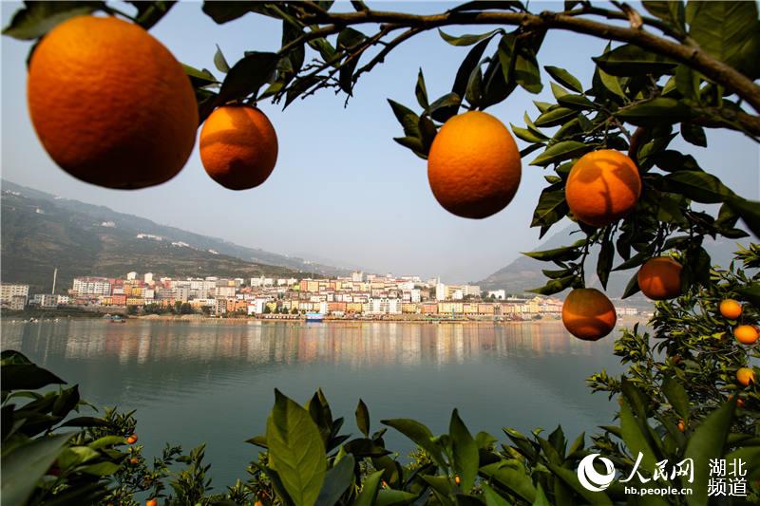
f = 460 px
I need the width of the orange at pixel (110,103). I need it in m. Answer: It measures about 0.087 m.
What is the longest measurement of the green leaf at pixel (295,450)? I need it in m. Answer: Roughly 0.081 m.
When you look at this picture and think about how far things are from the camera, which would you say is nearer, the green leaf at pixel (295,450) or the orange at pixel (110,103)? Answer: Going with the orange.
